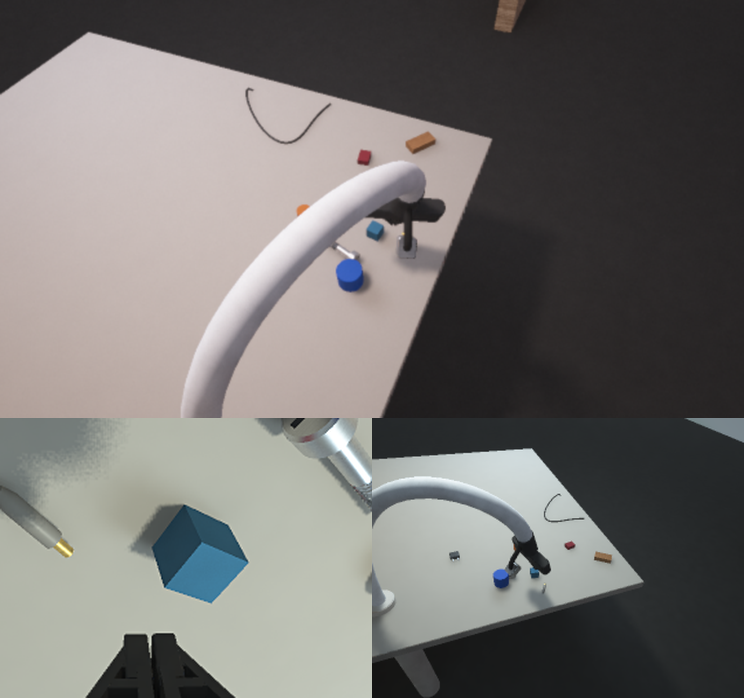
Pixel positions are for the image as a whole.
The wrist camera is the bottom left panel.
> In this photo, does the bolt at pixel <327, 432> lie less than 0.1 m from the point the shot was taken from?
no
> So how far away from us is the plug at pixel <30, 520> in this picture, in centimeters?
approx. 16.4 cm
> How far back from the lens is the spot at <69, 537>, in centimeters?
approx. 18.6 cm
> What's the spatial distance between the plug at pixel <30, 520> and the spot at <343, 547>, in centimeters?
approx. 17.4 cm
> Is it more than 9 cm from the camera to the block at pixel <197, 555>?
yes
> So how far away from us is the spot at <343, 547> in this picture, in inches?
approx. 9.5 in
